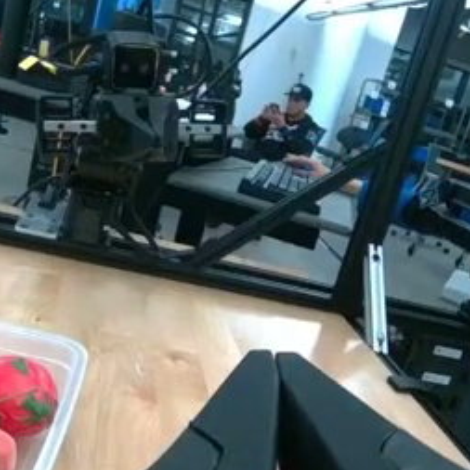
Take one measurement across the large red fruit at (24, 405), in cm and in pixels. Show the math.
Real span: about 5.1 cm
Edges: (0, 357), (38, 432)
Apparent span = sqrt((38 - 0)^2 + (432 - 357)^2) = 84 px
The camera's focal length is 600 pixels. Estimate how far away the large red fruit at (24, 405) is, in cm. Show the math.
Depth = focal length * real span / apparent span = 600 * 5.1 / 84 = 36.4 cm
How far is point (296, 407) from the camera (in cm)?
8.4
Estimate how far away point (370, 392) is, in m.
0.608
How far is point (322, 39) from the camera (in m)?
3.969
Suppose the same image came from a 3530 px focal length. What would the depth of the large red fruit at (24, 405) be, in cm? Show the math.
Depth = focal length * real span / apparent span = 3530 * 5.1 / 84 = 214.3 cm
